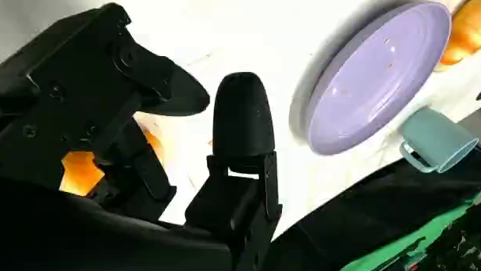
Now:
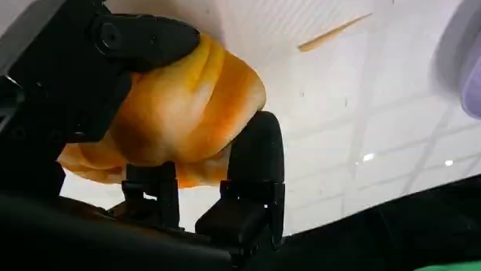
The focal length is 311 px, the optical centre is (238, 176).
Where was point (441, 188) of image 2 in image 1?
[342, 198]
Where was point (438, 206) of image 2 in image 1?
[344, 213]
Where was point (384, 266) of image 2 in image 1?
out of view
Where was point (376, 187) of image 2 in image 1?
[286, 212]
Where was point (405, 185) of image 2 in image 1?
[306, 204]
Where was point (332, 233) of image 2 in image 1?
[270, 258]
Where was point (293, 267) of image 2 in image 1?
out of view
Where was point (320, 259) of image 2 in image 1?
out of view
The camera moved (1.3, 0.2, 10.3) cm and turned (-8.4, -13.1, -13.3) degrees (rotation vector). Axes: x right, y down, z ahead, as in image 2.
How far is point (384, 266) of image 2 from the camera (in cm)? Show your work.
In image 1: out of view, so can't triangulate
Estimated depth: about 74.0 cm
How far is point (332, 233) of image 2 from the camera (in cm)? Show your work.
In image 1: (270, 258)
Lens distortion: small
With the camera's turn undone = (270, 258) rotated by (8.4, 13.1, 13.3) degrees = (327, 227)
Parallax in y = 227 - 233 = -6 px, too small to triangulate
Estimated depth: about 80.2 cm
